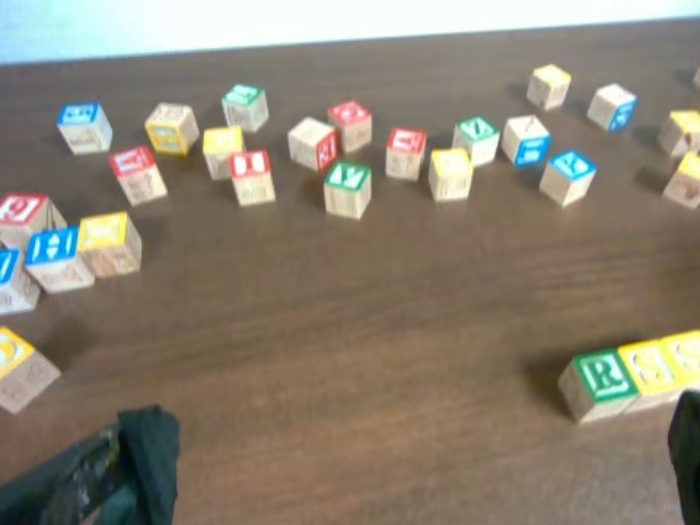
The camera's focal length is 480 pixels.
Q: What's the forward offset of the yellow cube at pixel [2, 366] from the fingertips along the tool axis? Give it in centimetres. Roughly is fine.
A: About 14 centimetres.
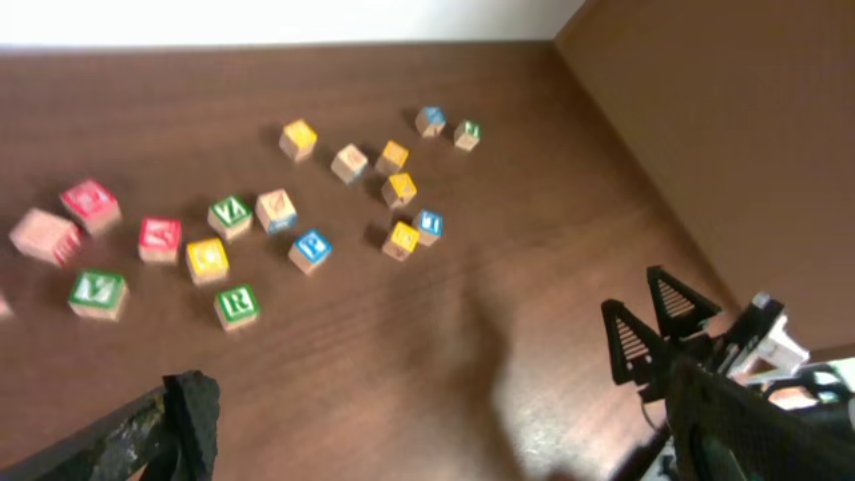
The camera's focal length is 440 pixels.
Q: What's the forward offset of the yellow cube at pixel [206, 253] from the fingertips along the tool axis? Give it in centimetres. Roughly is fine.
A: About 30 centimetres.
